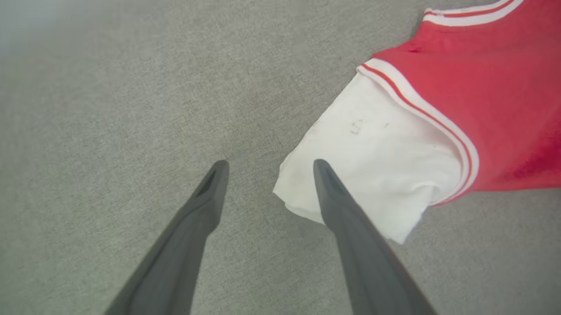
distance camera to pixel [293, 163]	17 centimetres.
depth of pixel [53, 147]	18 centimetres.
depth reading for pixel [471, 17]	19 centimetres.
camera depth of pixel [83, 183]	17 centimetres.
